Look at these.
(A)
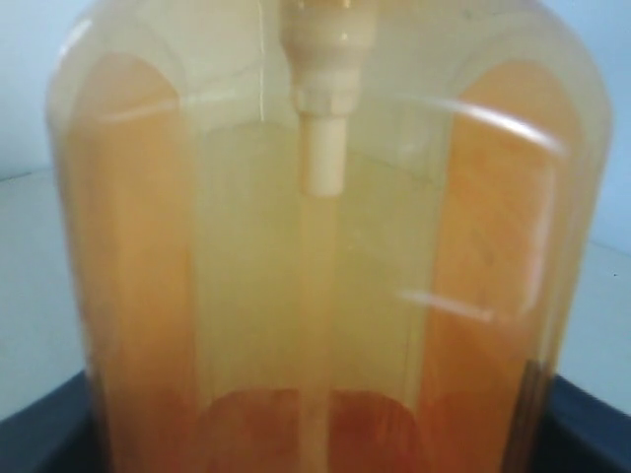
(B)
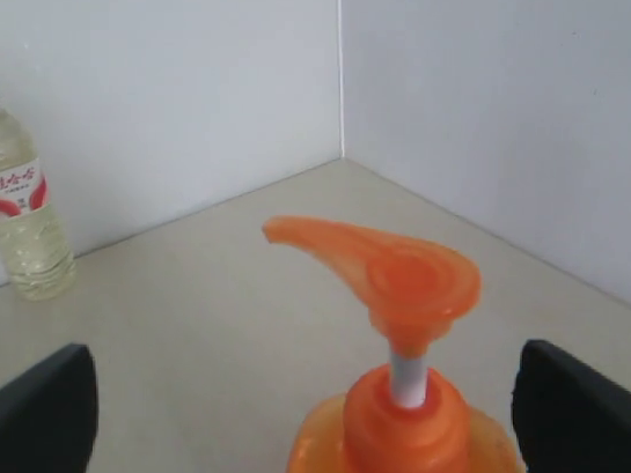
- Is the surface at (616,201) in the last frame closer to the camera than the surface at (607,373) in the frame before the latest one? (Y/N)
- N
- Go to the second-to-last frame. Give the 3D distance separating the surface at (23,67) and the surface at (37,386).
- about 357 mm
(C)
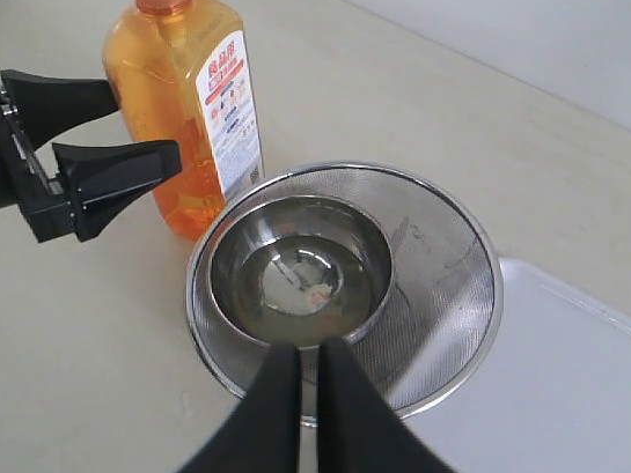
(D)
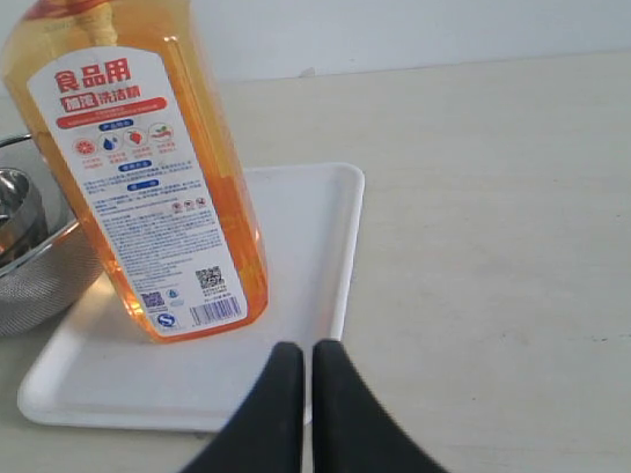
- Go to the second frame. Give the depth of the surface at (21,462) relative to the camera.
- about 90 mm
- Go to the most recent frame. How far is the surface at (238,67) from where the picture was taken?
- about 704 mm
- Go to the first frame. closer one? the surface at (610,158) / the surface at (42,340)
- the surface at (42,340)
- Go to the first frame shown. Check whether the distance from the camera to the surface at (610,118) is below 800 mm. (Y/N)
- Y
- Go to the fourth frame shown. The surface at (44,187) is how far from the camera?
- about 490 mm
